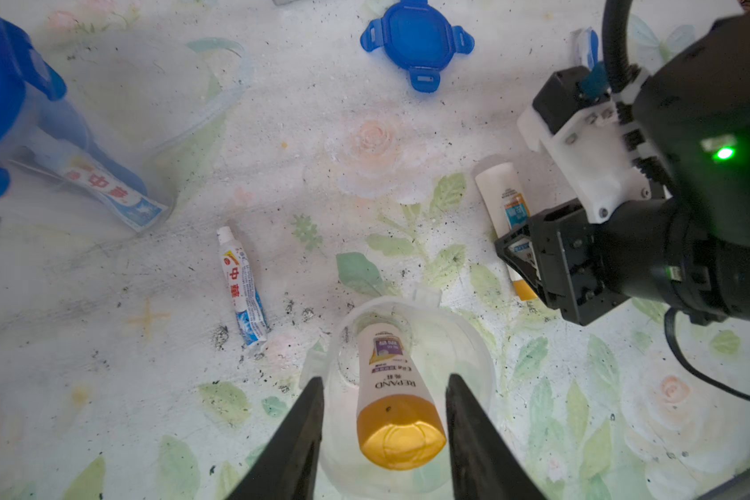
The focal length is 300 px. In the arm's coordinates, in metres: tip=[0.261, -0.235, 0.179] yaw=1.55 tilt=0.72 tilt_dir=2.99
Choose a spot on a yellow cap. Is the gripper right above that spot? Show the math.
Yellow cap: at (398, 406)
Going straight down, the gripper lands at: (371, 351)
Gap right in the picture ≈ 0.010 m
Gap up in the picture ≈ -0.017 m
Picture right, in the arm's axes = (cos(yaw), sin(yaw)) = (cos(1.55), sin(1.55)) = (0.021, 1.000)
Picture up, in the arm's axes = (-sin(yaw), cos(yaw)) = (-1.000, 0.021)
Move = gap right × picture right + gap up × picture up = 0.010 × (0.021, 1.000) + (-0.017) × (-1.000, 0.021) = (0.017, 0.010) m
New position = tip + move = (0.261, -0.235) + (0.017, 0.010) = (0.278, -0.225) m
Distance to move = √(0.017² + 0.010²) = 0.01972 m
Lined up (within 0.02 m)? 0.01972 < 0.02, so yes
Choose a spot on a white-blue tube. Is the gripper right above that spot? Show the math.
White-blue tube: at (241, 285)
Going straight down, the gripper lands at: (371, 351)
Gap right in the picture ≈ -0.102 m
Gap up in the picture ≈ 0.041 m
Picture right, in the arm's axes = (cos(yaw), sin(yaw)) = (cos(1.55), sin(1.55)) = (0.021, 1.000)
Picture up, in the arm's axes = (-sin(yaw), cos(yaw)) = (-1.000, 0.021)
Move = gap right × picture right + gap up × picture up = -0.102 × (0.021, 1.000) + 0.041 × (-1.000, 0.021) = (-0.043, -0.101) m
New position = tip + move = (0.261, -0.235) + (-0.043, -0.101) = (0.218, -0.336) m
Distance to move = √((-0.043)² + (-0.101)²) = 0.110 m
Lined up (within 0.02 m)? 0.110 ≥ 0.02, so no
